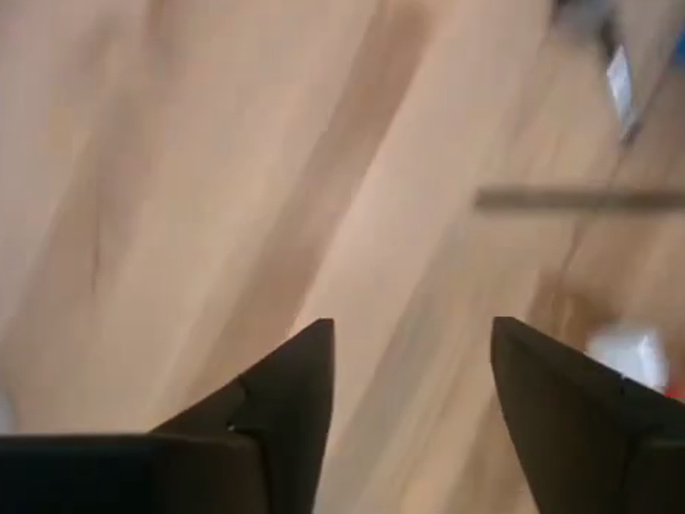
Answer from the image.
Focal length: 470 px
gripper-frame up/down to the white cap: down 2.0 in
sideways offset of the white cap from fingertips: right 3.7 in
fingertip plane to the white cap: 3.0 in
